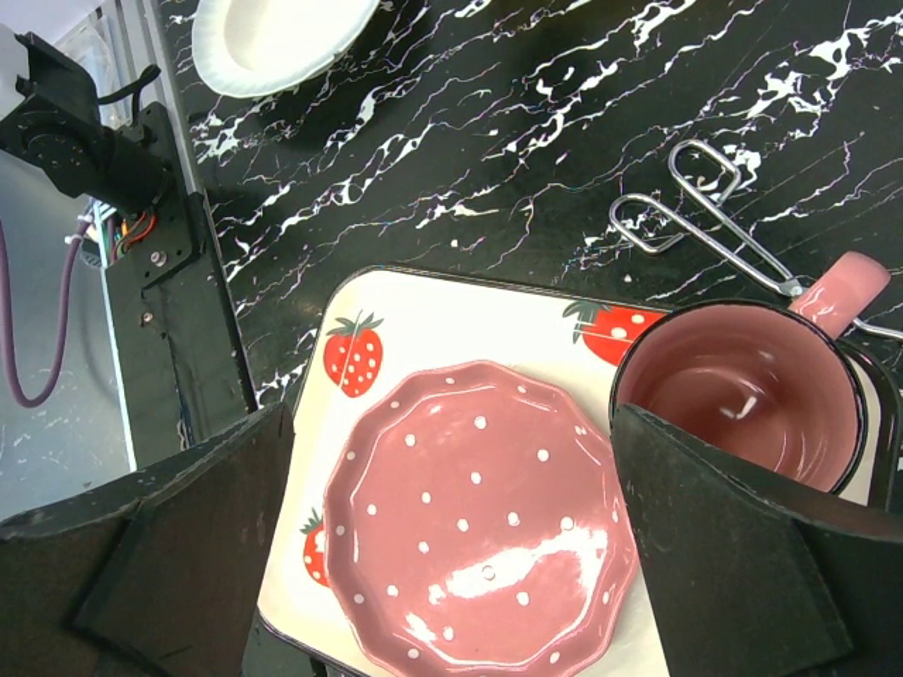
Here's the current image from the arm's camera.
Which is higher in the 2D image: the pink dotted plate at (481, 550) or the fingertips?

the fingertips

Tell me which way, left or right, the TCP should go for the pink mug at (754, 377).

right

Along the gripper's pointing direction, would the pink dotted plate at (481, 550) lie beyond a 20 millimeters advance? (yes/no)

yes

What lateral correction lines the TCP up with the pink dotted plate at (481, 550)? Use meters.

right by 0.017 meters

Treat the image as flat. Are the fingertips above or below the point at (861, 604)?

above

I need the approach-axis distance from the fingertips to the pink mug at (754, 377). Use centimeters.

9.2 centimeters

